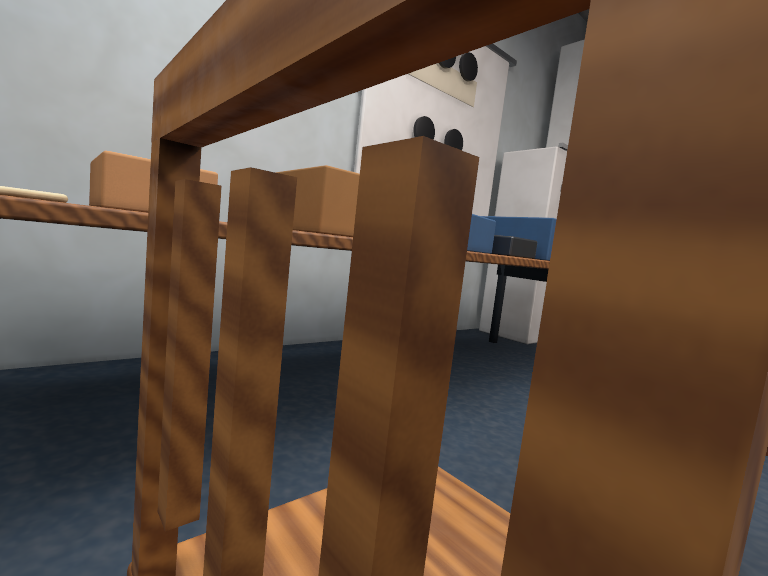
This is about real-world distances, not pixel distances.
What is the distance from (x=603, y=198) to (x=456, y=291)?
2.69 inches

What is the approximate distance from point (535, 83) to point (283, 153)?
3369 millimetres

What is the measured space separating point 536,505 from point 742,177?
0.238 feet

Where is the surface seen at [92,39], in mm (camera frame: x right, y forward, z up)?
(-1489, 2041, 1270)

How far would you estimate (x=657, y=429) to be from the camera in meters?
0.070

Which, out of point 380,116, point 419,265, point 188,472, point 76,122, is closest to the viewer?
point 419,265

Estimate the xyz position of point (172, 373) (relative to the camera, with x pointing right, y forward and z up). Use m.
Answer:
(-0.177, 0.335, -0.072)

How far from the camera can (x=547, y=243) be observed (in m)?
2.774

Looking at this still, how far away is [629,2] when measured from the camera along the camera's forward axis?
0.244 feet

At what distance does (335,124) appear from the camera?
3.018 metres

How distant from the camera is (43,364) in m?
2.115

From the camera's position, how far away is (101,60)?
2077 mm

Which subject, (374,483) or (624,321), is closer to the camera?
(624,321)

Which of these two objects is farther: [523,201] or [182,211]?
[523,201]

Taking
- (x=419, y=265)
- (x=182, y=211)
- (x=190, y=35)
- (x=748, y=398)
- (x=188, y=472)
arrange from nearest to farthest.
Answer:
(x=748, y=398) → (x=419, y=265) → (x=182, y=211) → (x=188, y=472) → (x=190, y=35)

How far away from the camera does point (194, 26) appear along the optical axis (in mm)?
2324

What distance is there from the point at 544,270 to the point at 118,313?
3214 millimetres

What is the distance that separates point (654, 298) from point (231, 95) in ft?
0.776

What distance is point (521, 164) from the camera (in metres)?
4.085

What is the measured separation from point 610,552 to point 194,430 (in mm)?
352

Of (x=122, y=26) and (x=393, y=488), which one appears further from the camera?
(x=122, y=26)

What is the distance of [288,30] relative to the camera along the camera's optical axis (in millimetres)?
177

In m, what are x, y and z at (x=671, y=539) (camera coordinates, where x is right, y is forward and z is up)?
(0.049, 0.068, -0.043)
